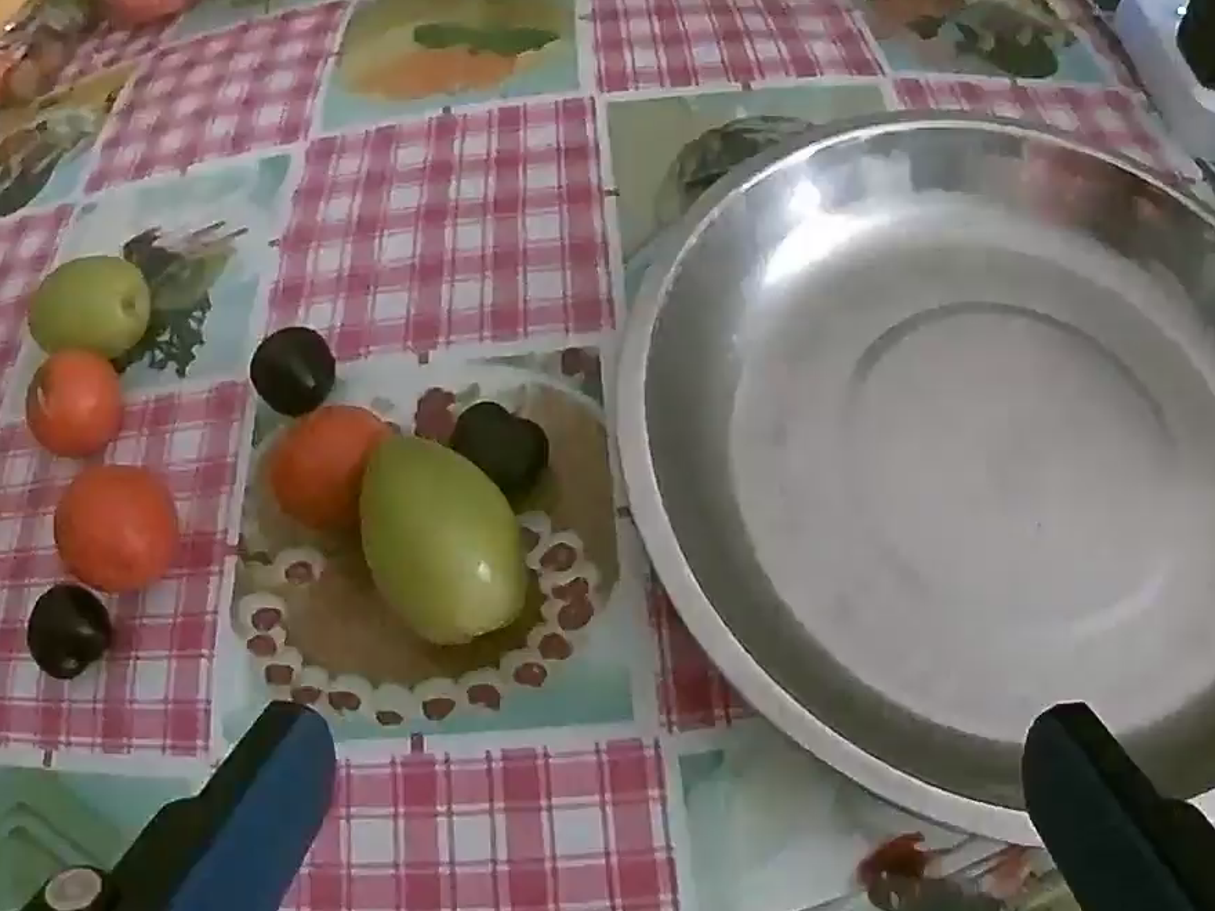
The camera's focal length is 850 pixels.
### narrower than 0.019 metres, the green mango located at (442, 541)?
No.

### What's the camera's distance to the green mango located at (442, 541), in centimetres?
19.2 centimetres.

